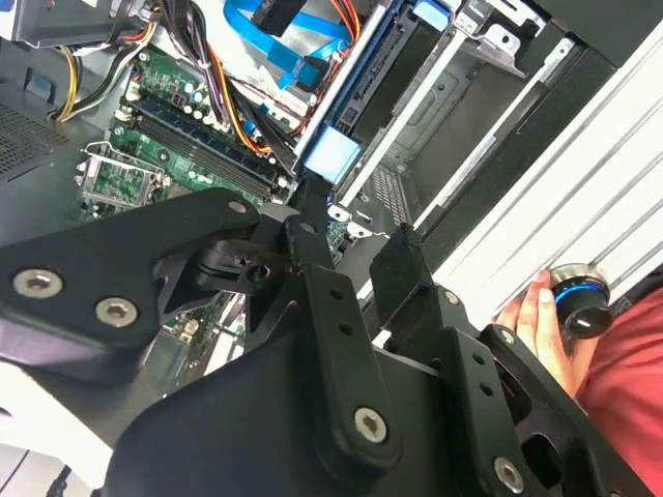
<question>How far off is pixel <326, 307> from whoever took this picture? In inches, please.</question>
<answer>Estimated at 3.2 in.</answer>
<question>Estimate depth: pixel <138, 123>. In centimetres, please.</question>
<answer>Depth: 35.8 cm.</answer>
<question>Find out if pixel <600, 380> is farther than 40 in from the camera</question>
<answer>no</answer>
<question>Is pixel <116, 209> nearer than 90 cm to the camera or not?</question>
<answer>yes</answer>
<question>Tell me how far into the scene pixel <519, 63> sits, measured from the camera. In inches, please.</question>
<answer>About 7.4 in.</answer>
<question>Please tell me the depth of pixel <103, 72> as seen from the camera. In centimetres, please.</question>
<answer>Depth: 35.2 cm.</answer>
